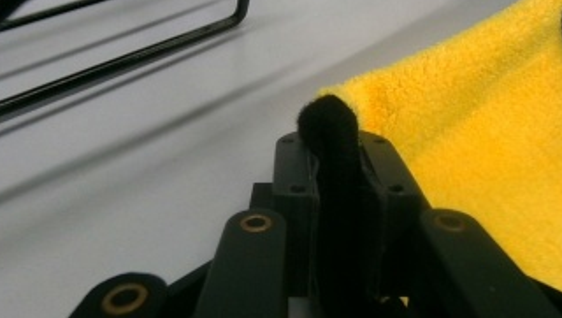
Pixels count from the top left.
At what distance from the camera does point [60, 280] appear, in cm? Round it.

10cm

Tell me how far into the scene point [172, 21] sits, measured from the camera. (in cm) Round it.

14cm

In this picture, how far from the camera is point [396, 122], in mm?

97mm

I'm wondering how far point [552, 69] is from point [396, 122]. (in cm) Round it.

6cm

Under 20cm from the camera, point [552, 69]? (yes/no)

yes

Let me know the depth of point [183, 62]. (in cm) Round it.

13cm

